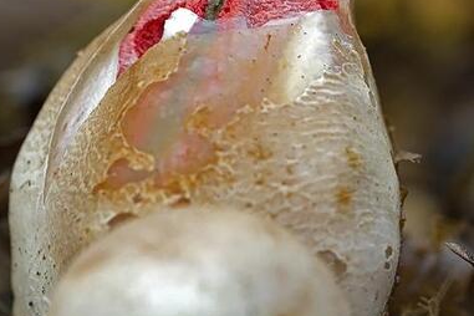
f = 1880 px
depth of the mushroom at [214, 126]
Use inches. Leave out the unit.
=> 7.1
